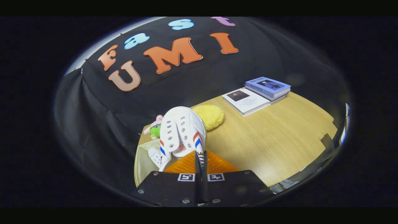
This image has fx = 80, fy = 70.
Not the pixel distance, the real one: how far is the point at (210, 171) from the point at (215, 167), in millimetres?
10
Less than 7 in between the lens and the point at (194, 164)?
yes
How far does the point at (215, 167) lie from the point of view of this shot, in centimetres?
8.4
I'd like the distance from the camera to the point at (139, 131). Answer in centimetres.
66.8
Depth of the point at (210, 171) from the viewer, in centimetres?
7.7
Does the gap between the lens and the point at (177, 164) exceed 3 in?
yes
